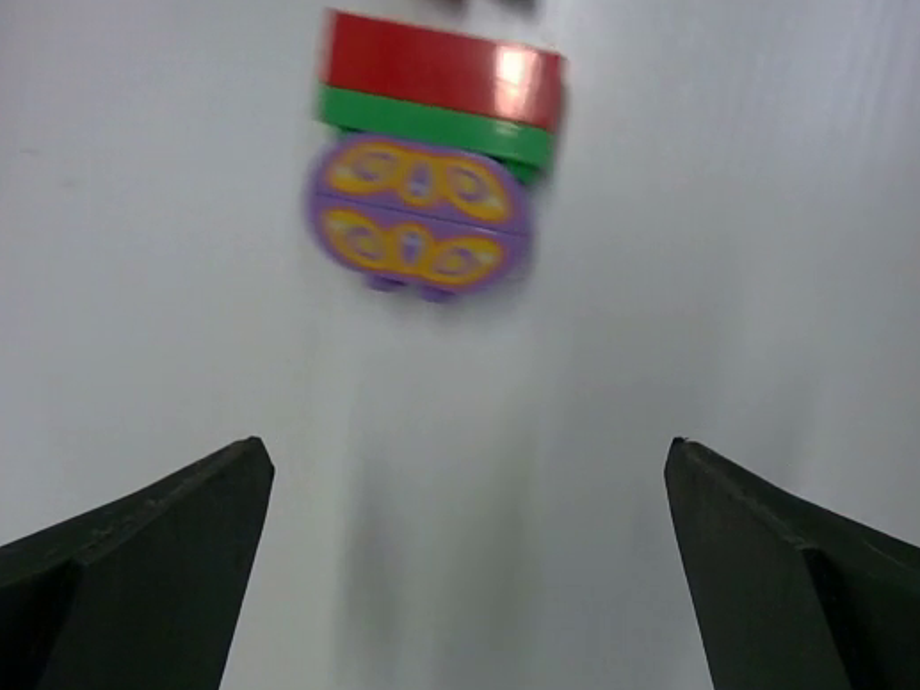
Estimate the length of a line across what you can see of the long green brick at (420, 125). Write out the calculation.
Physical size: about 6.5 cm
Opposite edges: (319, 103), (552, 154)
Size in the image = sqrt((552 - 319)^2 + (154 - 103)^2) = 239 px
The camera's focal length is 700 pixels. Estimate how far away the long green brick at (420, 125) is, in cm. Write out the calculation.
Distance = focal length * physical size / size in the image = 700 * 6.5 / 239 = 19.0 cm
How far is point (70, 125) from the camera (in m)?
0.227
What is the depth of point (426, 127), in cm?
18.7
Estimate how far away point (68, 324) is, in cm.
24.2
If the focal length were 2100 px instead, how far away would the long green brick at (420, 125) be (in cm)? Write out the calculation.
Distance = focal length * physical size / size in the image = 2100 * 6.5 / 239 = 57.1 cm
